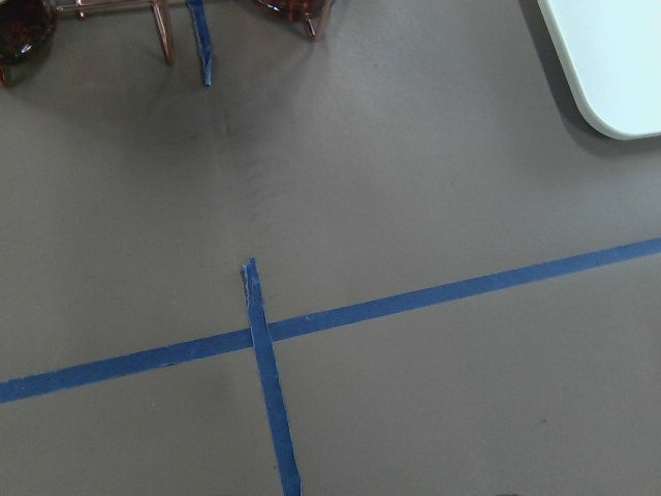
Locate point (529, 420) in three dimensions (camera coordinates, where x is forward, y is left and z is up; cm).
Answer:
(27.3, -11.3, -9.6)

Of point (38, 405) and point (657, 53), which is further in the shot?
point (657, 53)

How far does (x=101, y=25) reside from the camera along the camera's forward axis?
0.916 ft

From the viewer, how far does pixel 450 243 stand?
11.44 inches

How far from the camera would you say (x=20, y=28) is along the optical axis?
0.262m

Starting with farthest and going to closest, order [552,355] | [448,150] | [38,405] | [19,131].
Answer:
[448,150]
[552,355]
[19,131]
[38,405]

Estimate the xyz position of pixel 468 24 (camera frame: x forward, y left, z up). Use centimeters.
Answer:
(33.6, -9.6, 15.9)

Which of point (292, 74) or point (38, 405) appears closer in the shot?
point (38, 405)

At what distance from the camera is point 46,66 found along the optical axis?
26.6 centimetres

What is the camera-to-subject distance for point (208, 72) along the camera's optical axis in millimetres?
285

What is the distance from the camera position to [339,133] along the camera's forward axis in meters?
0.293

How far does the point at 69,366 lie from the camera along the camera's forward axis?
0.763ft

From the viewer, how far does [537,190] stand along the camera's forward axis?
1.026 feet

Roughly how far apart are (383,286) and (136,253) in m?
0.135

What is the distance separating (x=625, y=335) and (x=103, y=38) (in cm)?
36.1

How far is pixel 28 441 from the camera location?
0.221m

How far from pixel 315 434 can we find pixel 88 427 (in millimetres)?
110

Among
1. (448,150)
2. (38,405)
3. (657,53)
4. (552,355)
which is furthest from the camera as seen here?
(657,53)

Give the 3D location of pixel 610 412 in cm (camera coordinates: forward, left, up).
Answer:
(28.4, -16.6, -9.6)

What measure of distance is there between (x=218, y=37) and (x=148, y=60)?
44 millimetres

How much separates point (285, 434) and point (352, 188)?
14.2 cm

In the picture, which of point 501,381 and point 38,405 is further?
point 501,381
